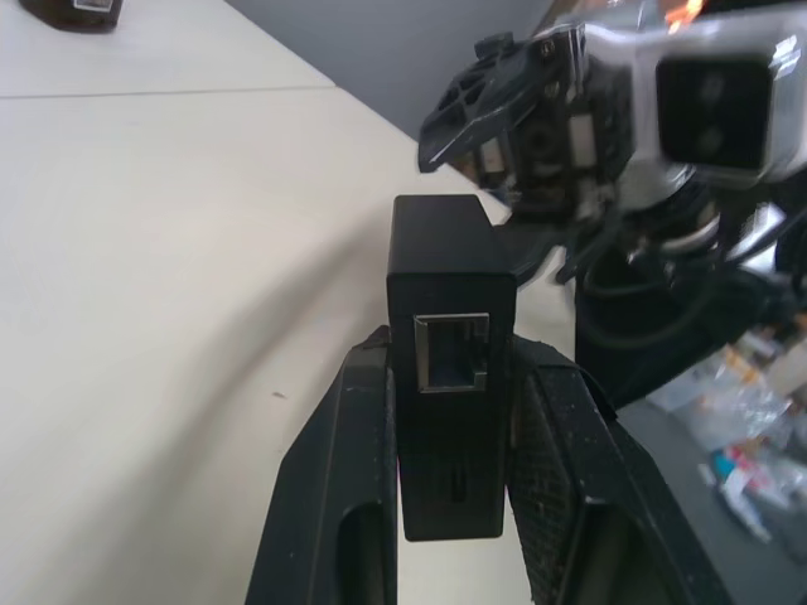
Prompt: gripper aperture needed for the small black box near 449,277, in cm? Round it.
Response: Around 2cm across.

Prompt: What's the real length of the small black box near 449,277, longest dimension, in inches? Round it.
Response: Around 3in, longest side.

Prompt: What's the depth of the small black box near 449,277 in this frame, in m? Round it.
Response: About 0.08m from the camera.

